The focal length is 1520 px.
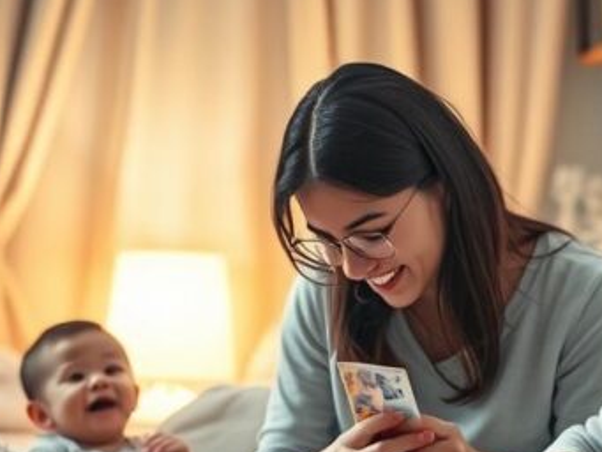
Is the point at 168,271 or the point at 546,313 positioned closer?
the point at 546,313

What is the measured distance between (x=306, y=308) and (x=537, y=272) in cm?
30

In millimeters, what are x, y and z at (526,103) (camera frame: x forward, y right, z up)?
(4239, 633, 344)

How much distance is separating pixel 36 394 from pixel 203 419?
1.01 ft

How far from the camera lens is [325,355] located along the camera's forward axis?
76.4 inches

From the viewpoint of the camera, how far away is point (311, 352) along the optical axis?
1944 millimetres

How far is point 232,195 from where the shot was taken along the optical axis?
4.17 metres

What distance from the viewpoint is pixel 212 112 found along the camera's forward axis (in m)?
4.22

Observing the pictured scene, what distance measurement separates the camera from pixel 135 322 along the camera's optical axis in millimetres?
3702

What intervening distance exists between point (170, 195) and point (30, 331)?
20.7 inches

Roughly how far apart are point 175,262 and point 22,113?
621 mm

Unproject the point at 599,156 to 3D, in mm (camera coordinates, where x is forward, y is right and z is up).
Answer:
(4385, 866, 203)

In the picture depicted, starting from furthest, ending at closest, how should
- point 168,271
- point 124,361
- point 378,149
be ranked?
point 168,271 → point 124,361 → point 378,149

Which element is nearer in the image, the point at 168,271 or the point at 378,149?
the point at 378,149

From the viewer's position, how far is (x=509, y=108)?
421 cm

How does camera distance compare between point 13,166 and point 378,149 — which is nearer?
point 378,149

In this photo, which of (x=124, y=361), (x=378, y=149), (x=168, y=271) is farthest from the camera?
(x=168, y=271)

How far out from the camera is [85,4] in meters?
4.09

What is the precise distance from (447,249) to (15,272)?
251 cm

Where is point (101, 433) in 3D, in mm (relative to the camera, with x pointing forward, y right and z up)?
(2247, -292, -304)

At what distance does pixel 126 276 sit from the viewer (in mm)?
3794

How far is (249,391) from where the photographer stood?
255 centimetres

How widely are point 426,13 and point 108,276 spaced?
115 cm
